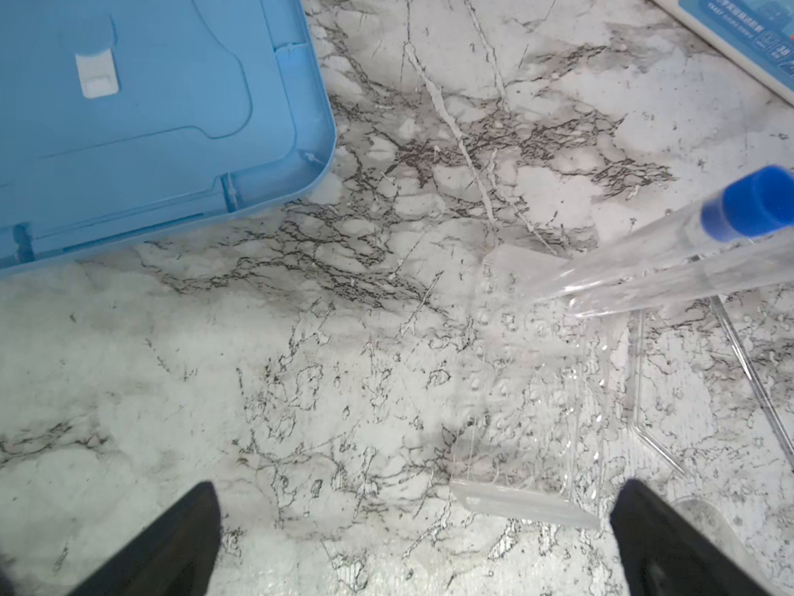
does the blue lid seen at 77,94 fall within 20 inches of gripper tips Answer: Yes.
How far up or down in the gripper frame must the TCP shift to be aligned with the blue cap seen at 757,206 in inches? Answer: 2.2 inches up.
Which way, and how far, should the hand shift sideways to be centered on the blue cap seen at 757,206 in inches? Answer: 3.5 inches to the right.
The blue cap seen at 757,206 — how far ahead of the fingertips along the approach axis in inches? Answer: 1.5 inches.
